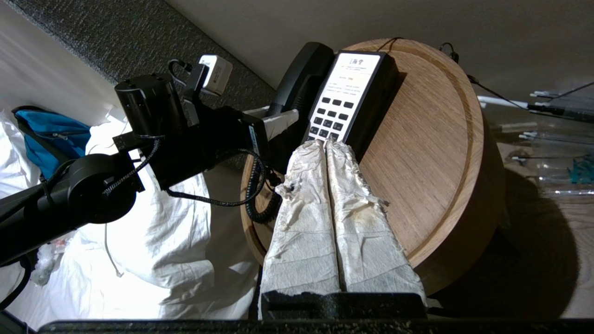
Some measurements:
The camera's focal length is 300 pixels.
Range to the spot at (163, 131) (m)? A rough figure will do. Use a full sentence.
The estimated depth of the spot at (163, 131) from the camera is 0.33 m.
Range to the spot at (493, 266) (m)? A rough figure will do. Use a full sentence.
The estimated depth of the spot at (493, 266) from the camera is 0.73 m.
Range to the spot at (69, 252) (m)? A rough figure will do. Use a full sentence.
The estimated depth of the spot at (69, 252) from the camera is 1.10 m.
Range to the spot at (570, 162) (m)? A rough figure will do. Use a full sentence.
The estimated depth of the spot at (570, 162) from the camera is 0.62 m.
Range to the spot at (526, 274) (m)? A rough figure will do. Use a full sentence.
The estimated depth of the spot at (526, 274) from the camera is 0.69 m.
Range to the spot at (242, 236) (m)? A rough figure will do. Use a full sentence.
The estimated depth of the spot at (242, 236) from the camera is 0.79 m.
